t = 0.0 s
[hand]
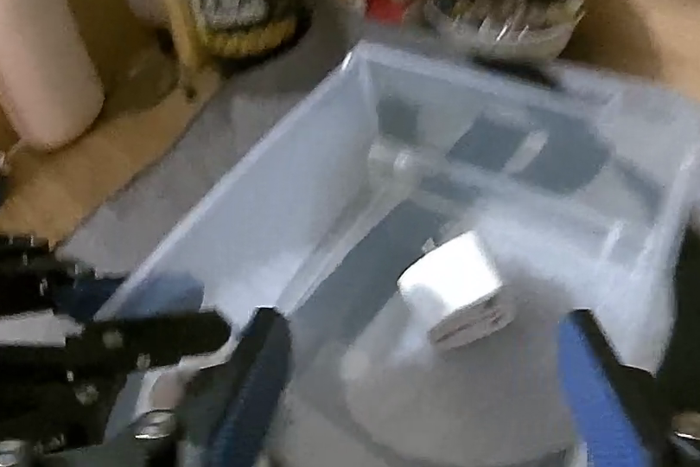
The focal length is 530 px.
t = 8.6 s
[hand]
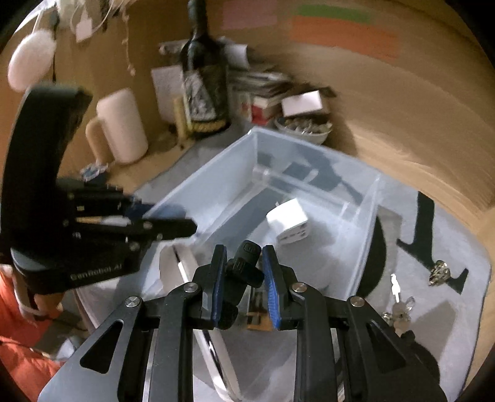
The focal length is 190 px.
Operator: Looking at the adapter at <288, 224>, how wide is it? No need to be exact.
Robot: 35mm
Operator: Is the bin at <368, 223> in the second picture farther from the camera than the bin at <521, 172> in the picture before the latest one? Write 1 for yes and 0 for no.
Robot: 0
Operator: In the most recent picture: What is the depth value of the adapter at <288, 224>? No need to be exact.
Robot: 172mm
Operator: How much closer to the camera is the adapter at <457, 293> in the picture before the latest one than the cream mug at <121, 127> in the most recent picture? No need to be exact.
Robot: 87mm
